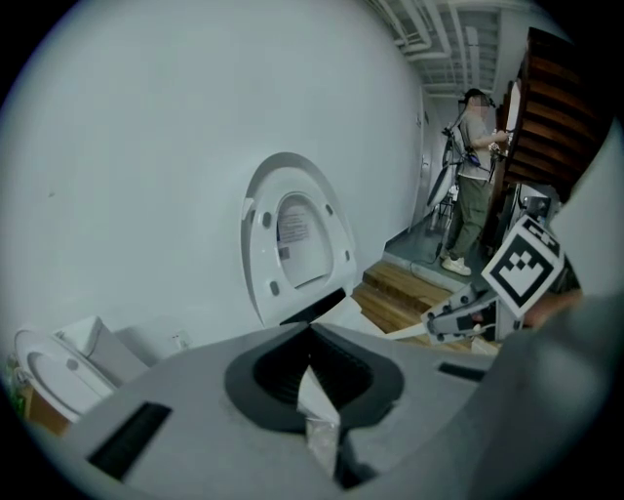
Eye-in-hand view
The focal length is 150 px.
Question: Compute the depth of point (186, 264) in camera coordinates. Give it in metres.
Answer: About 0.366 metres from the camera.

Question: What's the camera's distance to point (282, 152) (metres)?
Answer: 0.380 metres or so.

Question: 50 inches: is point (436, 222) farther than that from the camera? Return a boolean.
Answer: true

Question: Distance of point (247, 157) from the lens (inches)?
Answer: Looks like 15.1 inches.

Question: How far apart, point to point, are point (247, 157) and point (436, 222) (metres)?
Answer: Roughly 3.881 metres in a straight line.

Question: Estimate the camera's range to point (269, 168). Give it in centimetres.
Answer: Close to 39.1 centimetres.

